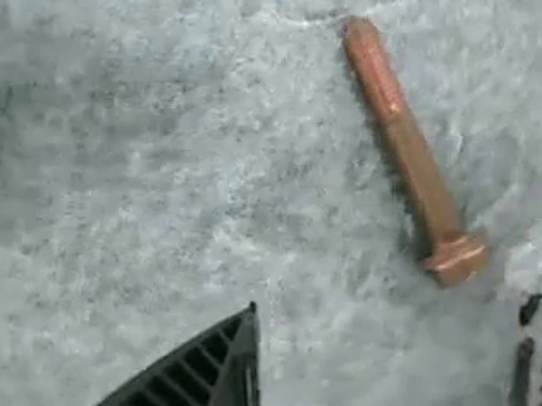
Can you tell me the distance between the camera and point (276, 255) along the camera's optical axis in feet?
0.665

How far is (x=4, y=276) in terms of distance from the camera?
0.630 ft

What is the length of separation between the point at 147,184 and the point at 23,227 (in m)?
0.032

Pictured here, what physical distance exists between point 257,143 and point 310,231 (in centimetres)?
2.7

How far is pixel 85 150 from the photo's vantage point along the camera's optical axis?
19.8 centimetres

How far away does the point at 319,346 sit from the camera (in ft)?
0.663

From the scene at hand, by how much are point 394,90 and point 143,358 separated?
0.310 ft

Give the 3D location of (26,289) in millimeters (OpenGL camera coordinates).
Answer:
(-60, -21, -192)

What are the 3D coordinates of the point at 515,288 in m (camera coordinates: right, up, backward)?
(0.067, -0.023, -0.212)

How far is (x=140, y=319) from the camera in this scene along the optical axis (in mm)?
196

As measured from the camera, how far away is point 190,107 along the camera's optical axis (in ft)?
0.668

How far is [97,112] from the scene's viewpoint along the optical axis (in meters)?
0.200

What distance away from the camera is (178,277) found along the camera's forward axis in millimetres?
198

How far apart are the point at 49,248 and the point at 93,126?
0.108ft

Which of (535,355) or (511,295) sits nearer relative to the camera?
(535,355)
